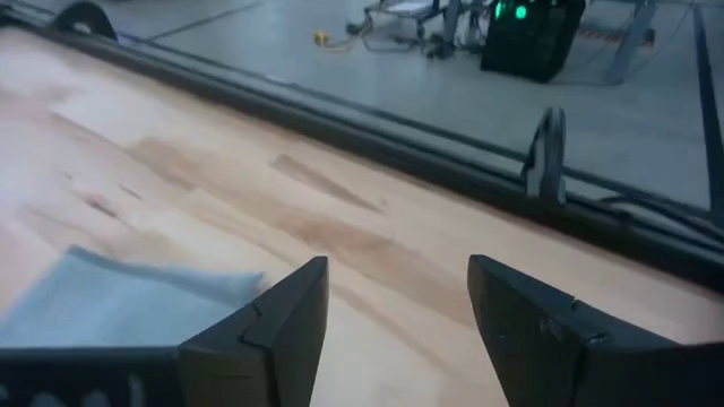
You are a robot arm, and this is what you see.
Query: How far must the end effector travel sideways and vertically to aim directly at the grey cloth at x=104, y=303 (inches)? Count right and up as positive.
Result: [-5.5, -2.1]
Query: How far forward along the gripper's axis does the grey cloth sit relative to the gripper's fingertips (inches)?
Result: 2.2
